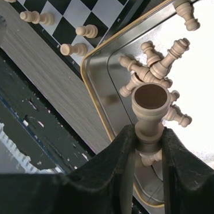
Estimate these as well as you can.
### The point at <125, 76> is less than 660 mm from camera, true?
yes

### Distance of the point at <26, 23> from the lens in mm?
That's 395 mm.

### Do you think the point at <83, 120> or the point at <141, 178> is closer to the camera?
The closer one is the point at <141, 178>.

### Estimate the distance that separates the point at <83, 120> and the point at <61, 115>. Measure in mm.
43 mm or so.

### does the point at <213, 72> sit further than 140 mm away from the lens
yes

### How much farther from the camera is the point at <61, 115> than the point at <209, 107> in mm?
134 mm farther.

### Please determine how far apart the point at <125, 76> and the point at <26, 23> are. Measure in mm.
I'd say 182 mm.

